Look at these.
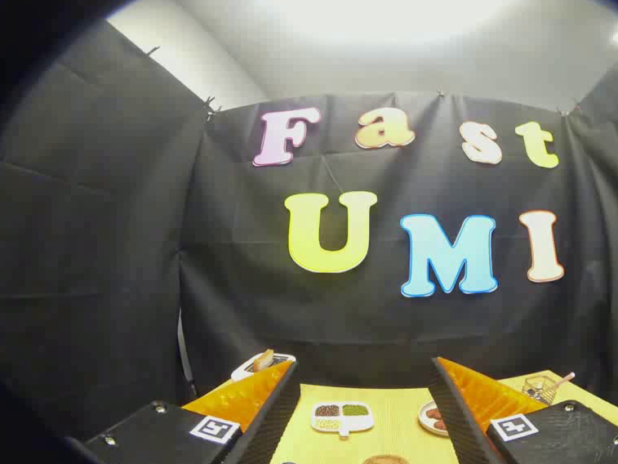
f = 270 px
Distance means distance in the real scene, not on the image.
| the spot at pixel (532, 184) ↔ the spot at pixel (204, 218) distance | 50 inches |
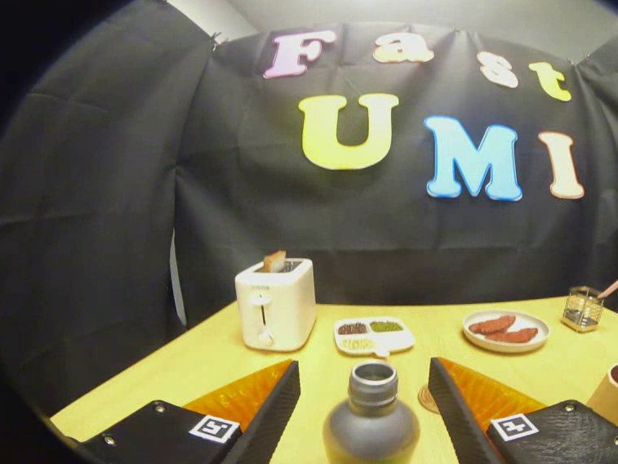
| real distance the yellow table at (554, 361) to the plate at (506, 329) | 6 inches |
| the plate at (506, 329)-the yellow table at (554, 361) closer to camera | the yellow table |
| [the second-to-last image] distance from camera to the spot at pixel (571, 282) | 23 inches |
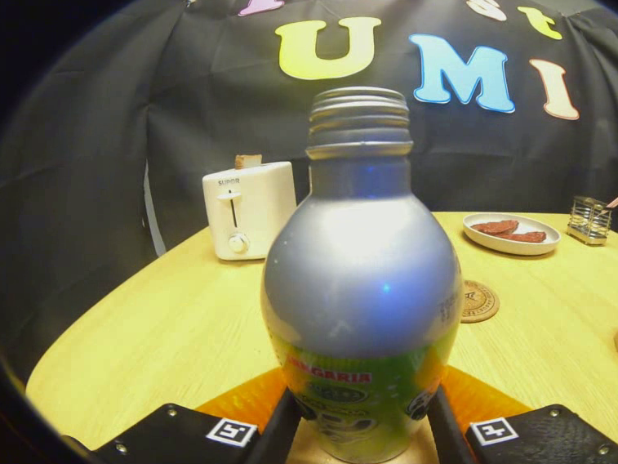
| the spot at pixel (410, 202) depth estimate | 3 inches |
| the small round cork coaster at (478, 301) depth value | 9 inches |
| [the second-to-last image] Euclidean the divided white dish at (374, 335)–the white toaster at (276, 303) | 8 inches |
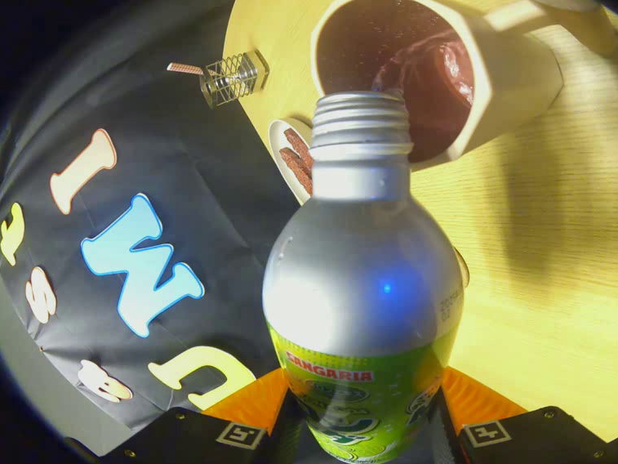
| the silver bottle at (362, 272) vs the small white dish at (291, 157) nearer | the silver bottle |
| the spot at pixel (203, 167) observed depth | 25 inches |
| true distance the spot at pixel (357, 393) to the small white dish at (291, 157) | 16 inches |
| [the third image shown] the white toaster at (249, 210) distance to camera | 14 inches |
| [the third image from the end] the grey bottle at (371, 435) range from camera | 4 inches |
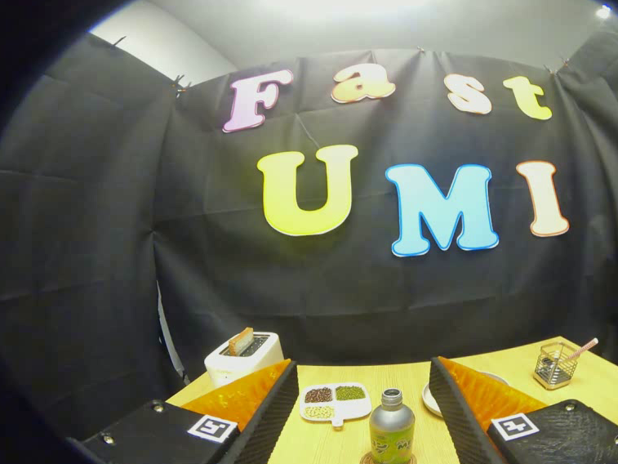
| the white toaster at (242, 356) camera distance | 18 inches |
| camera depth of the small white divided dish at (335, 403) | 17 inches |
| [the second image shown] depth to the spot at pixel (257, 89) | 32 inches |
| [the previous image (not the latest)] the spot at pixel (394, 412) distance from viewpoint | 3 inches |
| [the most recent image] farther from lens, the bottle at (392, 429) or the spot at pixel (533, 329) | the spot at pixel (533, 329) |
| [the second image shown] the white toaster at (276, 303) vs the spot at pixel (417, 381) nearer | the spot at pixel (417, 381) |
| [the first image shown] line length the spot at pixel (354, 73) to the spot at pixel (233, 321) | 82 inches |
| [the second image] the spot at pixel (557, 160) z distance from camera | 23 inches |
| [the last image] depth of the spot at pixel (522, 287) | 23 inches |
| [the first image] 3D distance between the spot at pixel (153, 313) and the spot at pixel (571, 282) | 60 inches |
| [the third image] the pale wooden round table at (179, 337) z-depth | 9 inches |
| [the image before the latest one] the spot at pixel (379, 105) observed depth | 3 inches |
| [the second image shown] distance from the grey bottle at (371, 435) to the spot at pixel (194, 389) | 12 inches |
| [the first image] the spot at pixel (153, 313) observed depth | 32 inches |
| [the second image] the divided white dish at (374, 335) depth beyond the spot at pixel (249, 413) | 15 inches |
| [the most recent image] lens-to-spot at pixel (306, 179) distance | 30 inches |
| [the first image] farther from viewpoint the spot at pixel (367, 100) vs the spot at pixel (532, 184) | the spot at pixel (367, 100) |
